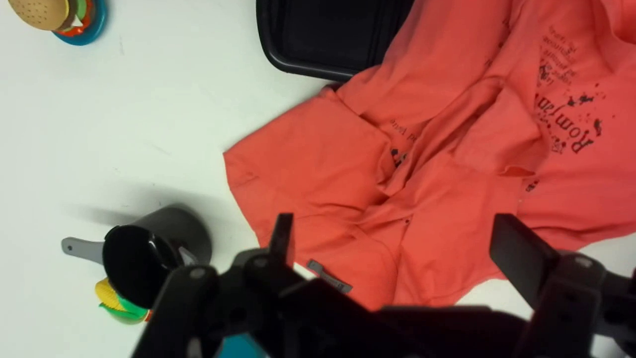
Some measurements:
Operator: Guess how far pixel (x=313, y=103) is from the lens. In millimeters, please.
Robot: 422 millimeters
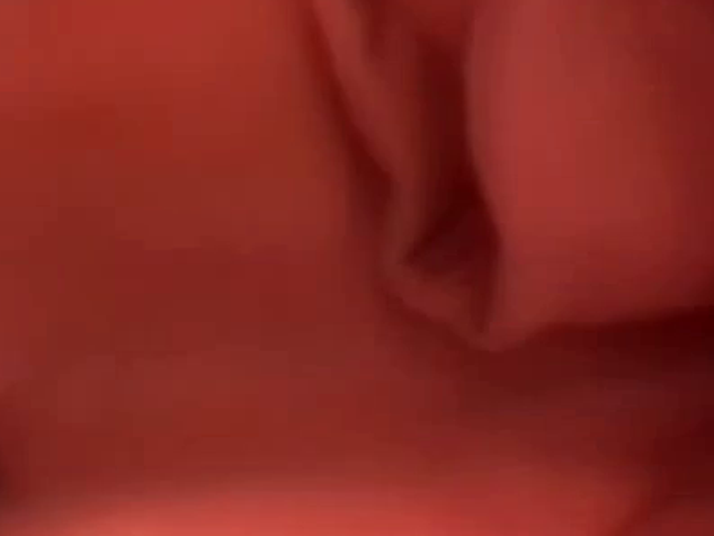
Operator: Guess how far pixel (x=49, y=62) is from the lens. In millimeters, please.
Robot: 140 millimeters
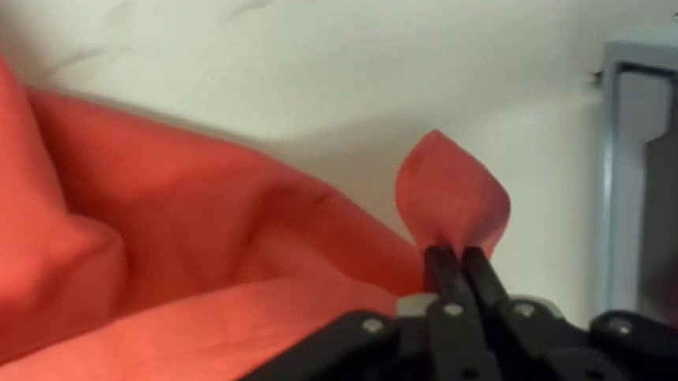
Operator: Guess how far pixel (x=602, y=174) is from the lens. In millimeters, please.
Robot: 222 millimeters
